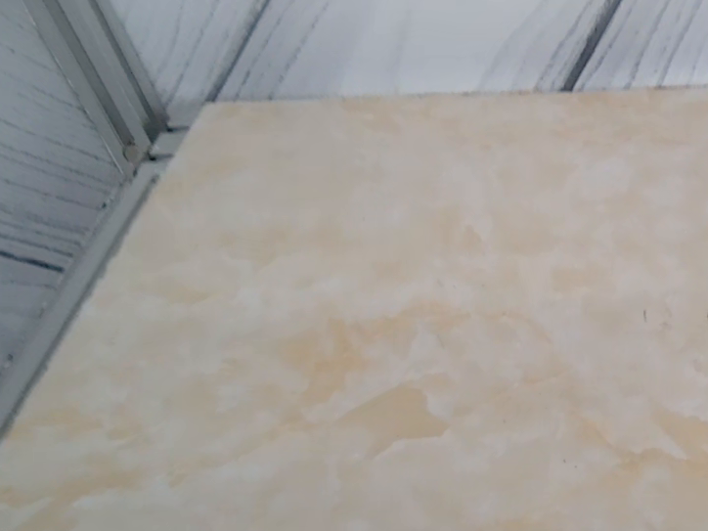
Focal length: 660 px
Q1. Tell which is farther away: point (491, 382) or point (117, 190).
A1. point (117, 190)

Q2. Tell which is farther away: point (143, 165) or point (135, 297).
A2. point (143, 165)

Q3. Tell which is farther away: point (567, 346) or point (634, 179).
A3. point (634, 179)

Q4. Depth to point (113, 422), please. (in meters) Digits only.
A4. 0.277

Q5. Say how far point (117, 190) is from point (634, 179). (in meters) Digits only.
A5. 0.285

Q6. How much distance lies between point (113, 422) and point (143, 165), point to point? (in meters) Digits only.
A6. 0.191

